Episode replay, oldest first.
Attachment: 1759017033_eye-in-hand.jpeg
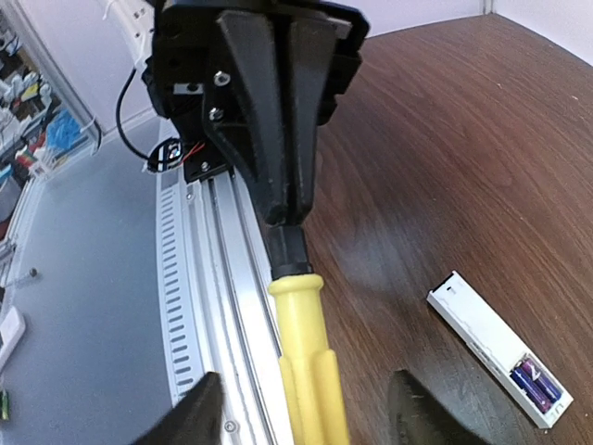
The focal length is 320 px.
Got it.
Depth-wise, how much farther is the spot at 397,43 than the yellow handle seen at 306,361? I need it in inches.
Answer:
approximately 17.1 in
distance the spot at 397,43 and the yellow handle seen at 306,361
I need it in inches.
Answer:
approximately 23.9 in
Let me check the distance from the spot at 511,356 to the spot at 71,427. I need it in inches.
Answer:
approximately 17.0 in
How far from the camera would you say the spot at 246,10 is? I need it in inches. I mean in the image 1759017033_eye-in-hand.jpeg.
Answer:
approximately 3.9 in
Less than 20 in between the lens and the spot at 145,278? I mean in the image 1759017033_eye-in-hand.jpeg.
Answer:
yes
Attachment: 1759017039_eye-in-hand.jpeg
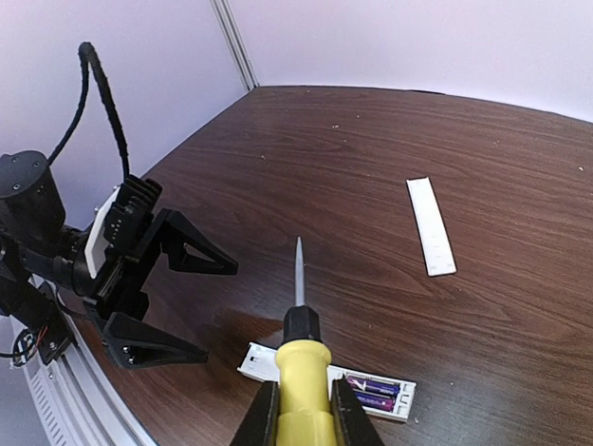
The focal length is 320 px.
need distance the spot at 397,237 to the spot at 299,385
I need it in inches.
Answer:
approximately 11.3 in
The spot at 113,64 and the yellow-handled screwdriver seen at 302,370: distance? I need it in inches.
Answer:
approximately 28.9 in
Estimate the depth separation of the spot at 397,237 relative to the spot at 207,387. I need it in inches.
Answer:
approximately 2.7 in
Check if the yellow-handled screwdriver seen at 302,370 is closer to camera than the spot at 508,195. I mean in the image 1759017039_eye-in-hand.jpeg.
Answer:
yes
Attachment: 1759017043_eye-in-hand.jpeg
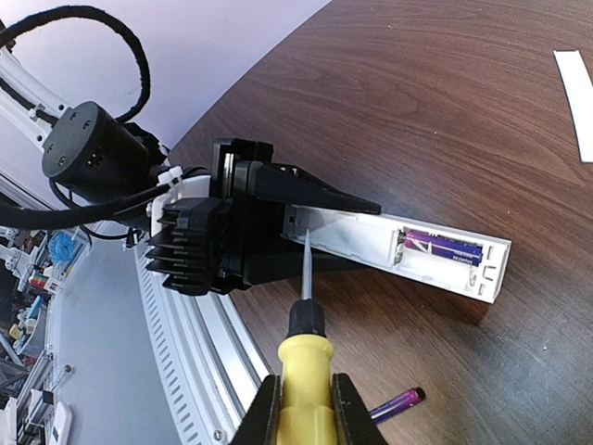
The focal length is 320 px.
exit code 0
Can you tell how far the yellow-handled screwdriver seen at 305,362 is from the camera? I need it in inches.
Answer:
approximately 3.5 in
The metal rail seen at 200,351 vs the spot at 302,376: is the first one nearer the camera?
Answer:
no
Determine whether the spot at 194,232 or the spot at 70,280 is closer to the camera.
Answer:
the spot at 194,232
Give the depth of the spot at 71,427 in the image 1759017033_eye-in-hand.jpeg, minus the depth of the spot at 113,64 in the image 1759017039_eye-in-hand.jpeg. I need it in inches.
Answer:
-13.3 in
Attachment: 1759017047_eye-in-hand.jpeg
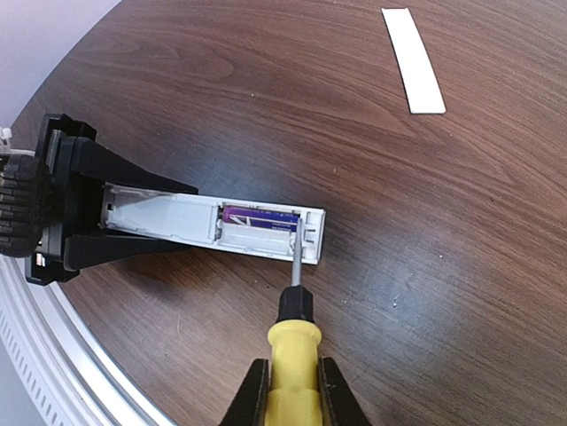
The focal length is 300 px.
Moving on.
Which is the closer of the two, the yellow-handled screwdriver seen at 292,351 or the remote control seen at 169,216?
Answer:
the yellow-handled screwdriver
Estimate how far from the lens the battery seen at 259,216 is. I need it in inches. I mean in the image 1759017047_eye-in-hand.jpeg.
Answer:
approximately 6.3 in
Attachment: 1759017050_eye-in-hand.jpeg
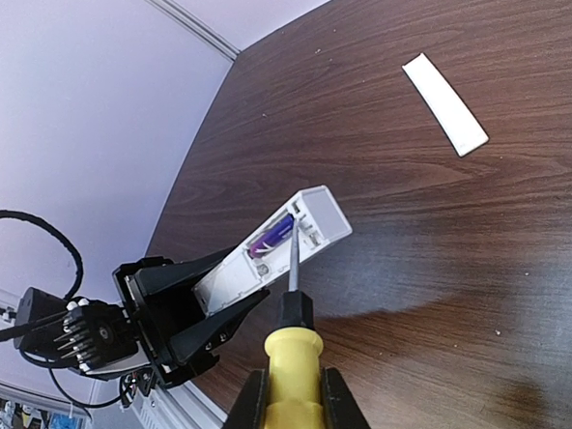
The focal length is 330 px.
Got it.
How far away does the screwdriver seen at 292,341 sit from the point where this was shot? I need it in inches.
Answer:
approximately 3.7 in
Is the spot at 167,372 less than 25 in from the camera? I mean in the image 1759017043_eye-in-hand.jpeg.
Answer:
yes
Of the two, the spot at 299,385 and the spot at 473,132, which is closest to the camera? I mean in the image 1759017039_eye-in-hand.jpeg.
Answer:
the spot at 299,385
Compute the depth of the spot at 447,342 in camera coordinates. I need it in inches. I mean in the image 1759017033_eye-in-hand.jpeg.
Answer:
approximately 8.7 in
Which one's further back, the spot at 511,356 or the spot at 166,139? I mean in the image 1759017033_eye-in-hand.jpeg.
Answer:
the spot at 166,139
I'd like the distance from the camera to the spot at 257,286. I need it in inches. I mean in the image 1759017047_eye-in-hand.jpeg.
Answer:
approximately 7.5 in
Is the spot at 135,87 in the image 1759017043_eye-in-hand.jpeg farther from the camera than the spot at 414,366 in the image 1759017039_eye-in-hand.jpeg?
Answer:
yes
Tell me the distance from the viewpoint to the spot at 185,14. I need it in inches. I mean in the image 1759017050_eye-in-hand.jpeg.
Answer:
approximately 29.0 in
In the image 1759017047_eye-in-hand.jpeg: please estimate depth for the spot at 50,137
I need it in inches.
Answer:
approximately 5.3 in
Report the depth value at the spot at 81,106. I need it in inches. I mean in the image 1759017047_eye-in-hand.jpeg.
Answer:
approximately 12.6 in
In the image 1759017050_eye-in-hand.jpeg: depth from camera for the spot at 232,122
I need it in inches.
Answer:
approximately 23.8 in
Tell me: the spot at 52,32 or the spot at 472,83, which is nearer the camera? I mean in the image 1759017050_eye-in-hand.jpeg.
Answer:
the spot at 472,83
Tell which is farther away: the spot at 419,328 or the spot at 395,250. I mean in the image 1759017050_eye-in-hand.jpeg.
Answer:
the spot at 395,250
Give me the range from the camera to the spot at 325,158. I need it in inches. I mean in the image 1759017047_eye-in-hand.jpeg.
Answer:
approximately 8.4 in
